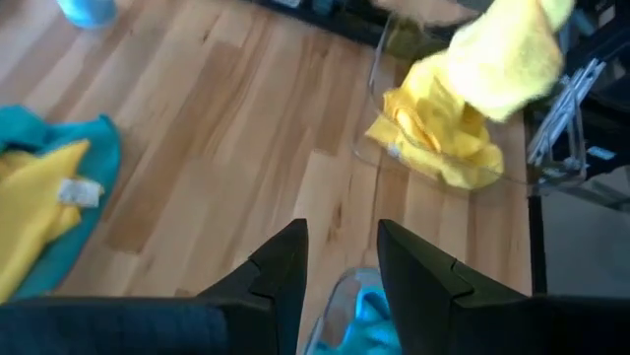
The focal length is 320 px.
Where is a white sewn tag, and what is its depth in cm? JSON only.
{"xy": [79, 193], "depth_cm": 28.5}
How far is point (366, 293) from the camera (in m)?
0.277
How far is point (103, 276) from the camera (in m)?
0.296
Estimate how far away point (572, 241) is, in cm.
149.3
